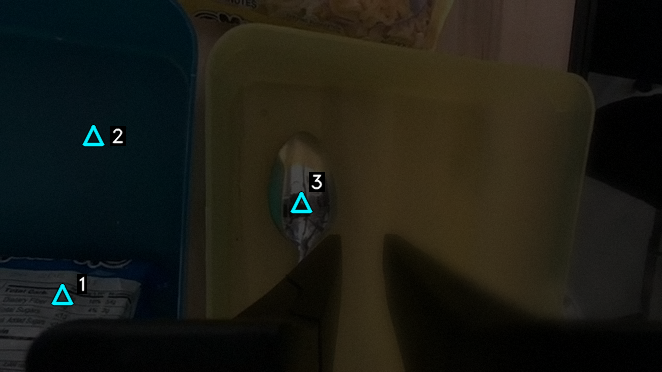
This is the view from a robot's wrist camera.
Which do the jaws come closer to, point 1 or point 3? point 3
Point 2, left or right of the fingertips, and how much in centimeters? left by 12.9
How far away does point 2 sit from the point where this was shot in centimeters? 16.3
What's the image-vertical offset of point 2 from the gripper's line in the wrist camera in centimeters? up by 2.5
